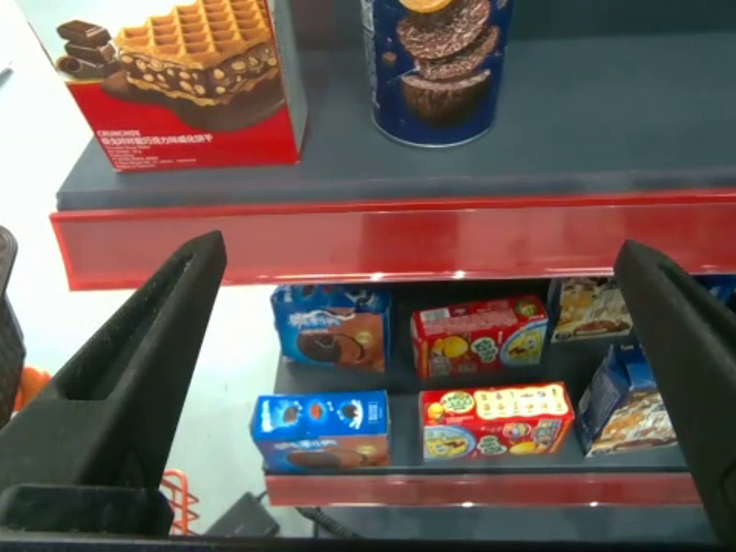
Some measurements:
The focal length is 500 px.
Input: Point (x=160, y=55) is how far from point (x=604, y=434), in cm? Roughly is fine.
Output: 50 centimeters
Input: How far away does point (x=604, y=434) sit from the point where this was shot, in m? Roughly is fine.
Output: 0.50 meters
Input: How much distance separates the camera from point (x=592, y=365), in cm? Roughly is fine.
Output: 59 centimeters
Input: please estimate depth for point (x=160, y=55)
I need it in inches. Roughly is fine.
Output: 9 inches
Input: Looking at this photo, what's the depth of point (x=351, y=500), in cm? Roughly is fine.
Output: 57 centimeters
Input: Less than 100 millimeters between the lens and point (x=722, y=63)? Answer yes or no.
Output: No
